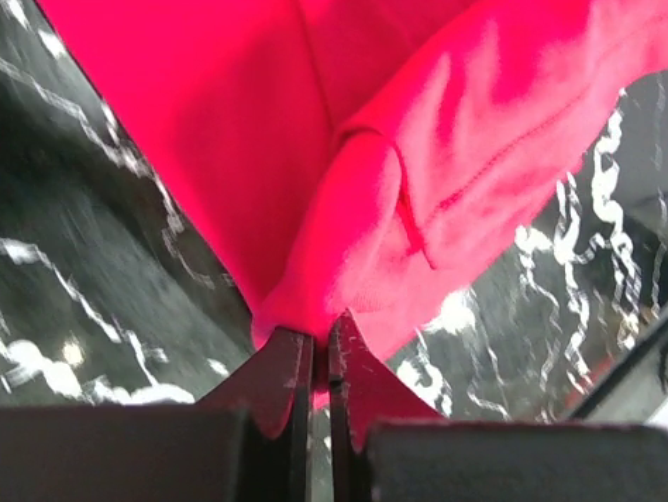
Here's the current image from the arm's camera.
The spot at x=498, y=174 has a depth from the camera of 16 centimetres.
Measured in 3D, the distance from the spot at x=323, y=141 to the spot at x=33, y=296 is 11 centimetres.
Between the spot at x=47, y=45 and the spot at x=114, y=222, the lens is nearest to the spot at x=47, y=45.
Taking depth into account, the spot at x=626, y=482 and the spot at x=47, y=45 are 17 centimetres apart.
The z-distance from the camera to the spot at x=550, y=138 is 16 centimetres.
